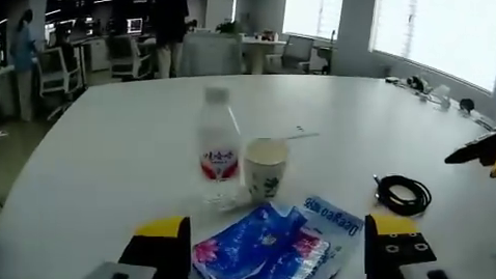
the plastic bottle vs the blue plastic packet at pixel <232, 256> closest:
the blue plastic packet
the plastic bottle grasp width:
1.9 inches
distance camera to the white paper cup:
11.7 inches
